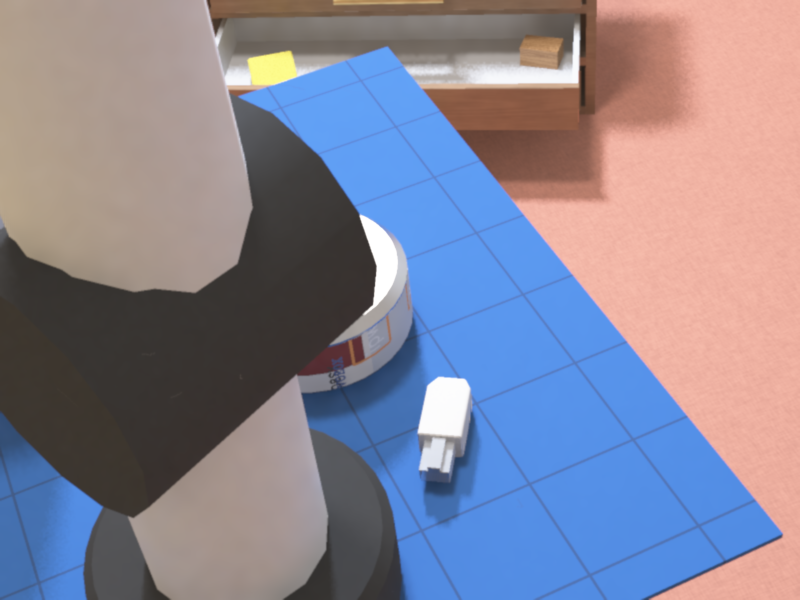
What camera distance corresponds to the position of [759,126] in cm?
204.1

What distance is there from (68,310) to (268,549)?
0.425 ft

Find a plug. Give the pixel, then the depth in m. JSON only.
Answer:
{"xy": [443, 427], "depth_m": 0.511}

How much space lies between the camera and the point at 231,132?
0.328m

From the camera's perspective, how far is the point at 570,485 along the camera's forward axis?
0.503 meters

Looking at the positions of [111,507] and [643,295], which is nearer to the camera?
[111,507]

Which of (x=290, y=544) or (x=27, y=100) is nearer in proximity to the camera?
(x=27, y=100)

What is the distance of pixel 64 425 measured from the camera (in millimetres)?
351

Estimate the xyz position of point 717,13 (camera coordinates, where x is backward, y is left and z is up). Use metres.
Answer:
(-2.265, -0.549, 0.495)

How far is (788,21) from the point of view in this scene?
7.314ft

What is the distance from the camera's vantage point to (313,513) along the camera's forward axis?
0.432 metres

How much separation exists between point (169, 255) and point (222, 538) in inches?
4.59

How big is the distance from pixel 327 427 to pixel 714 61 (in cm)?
178.3

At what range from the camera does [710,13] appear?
7.436 ft

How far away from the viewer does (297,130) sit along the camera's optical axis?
2.211 feet

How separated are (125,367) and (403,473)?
0.689 feet

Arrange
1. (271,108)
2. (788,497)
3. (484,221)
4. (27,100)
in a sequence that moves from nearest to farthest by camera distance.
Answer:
1. (27,100)
2. (484,221)
3. (271,108)
4. (788,497)

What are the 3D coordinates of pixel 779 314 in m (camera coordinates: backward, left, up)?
(-1.762, -0.510, -0.019)
